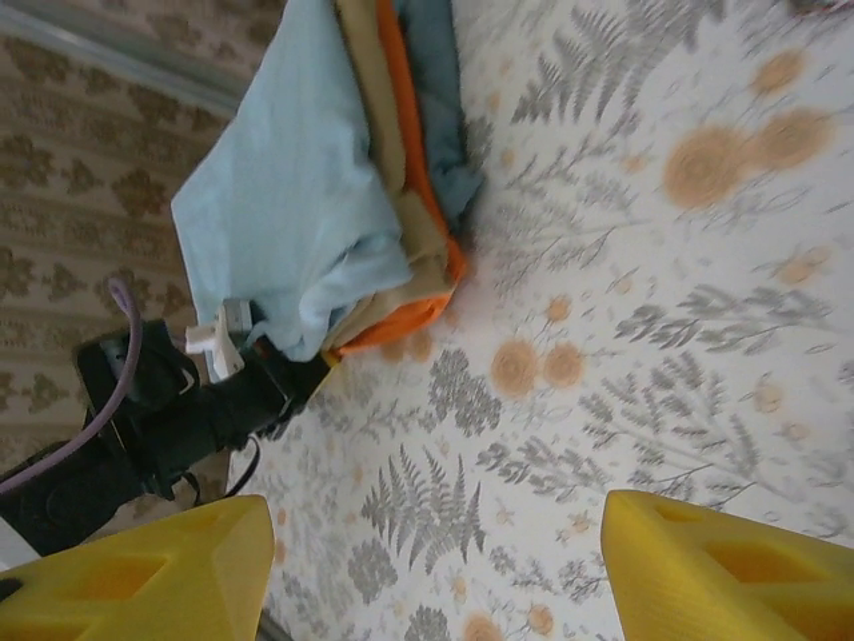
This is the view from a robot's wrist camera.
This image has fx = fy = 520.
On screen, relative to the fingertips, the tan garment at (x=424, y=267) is higher.
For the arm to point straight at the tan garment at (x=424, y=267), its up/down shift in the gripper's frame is 4.8 centimetres down.
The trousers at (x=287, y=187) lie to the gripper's left.
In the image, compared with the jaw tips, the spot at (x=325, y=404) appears higher.
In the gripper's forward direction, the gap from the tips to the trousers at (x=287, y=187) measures 37.9 centimetres.
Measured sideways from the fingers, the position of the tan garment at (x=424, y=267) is 0.3 centimetres left.
